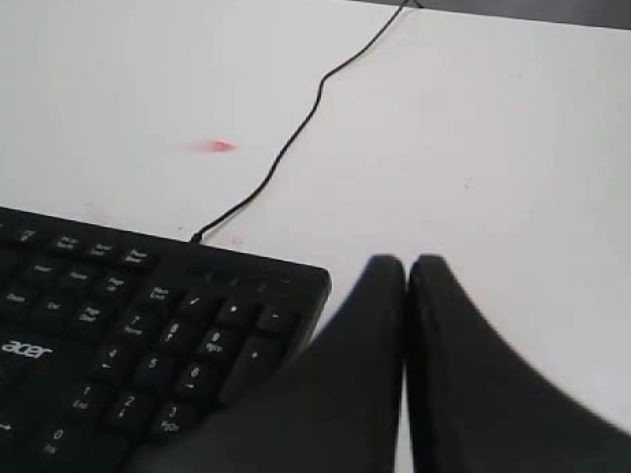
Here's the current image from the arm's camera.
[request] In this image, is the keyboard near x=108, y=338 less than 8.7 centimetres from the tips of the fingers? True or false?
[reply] False.
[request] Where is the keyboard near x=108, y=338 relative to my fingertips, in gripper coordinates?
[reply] Left 12.4 centimetres, down 10.4 centimetres, forward 14.6 centimetres.
